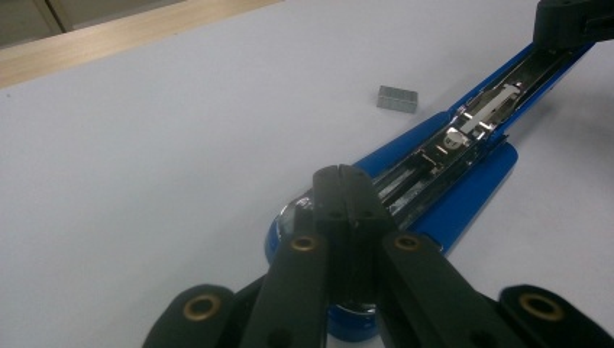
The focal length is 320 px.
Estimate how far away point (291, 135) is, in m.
0.177
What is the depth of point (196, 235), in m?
0.134
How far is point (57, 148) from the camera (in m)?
0.161
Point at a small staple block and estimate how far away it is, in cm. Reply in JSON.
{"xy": [397, 99], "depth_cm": 19.2}
